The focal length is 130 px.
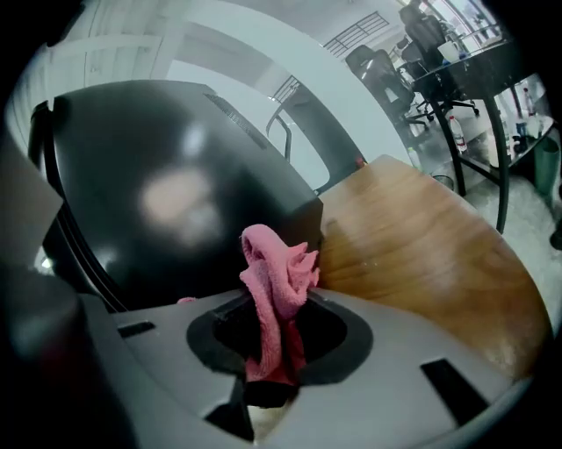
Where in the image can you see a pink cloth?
(273, 290)

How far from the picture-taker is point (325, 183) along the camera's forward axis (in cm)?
123.3

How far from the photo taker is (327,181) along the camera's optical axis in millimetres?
1203

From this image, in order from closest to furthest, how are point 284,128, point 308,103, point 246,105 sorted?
point 308,103 < point 284,128 < point 246,105

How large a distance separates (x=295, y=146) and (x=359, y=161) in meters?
0.59

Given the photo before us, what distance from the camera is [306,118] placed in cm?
92.3

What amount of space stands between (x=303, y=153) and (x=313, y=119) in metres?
0.31

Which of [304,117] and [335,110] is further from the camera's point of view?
[304,117]

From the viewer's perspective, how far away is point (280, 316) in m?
0.09

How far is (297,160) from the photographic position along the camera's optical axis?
4.053 ft

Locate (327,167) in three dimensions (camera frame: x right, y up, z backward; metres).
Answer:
(0.444, 0.496, -1.108)

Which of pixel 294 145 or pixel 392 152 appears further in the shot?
pixel 294 145

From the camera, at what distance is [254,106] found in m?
1.83

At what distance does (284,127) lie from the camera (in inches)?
41.46

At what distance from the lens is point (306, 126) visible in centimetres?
96.8

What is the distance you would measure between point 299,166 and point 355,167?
1.744 ft

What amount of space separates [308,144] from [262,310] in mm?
1264

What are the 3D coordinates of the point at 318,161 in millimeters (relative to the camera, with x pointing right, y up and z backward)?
(362, 551, -1127)
